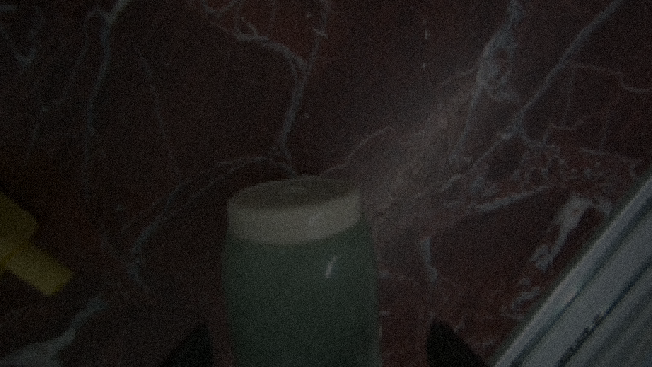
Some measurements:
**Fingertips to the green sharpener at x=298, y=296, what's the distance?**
0.023 m.

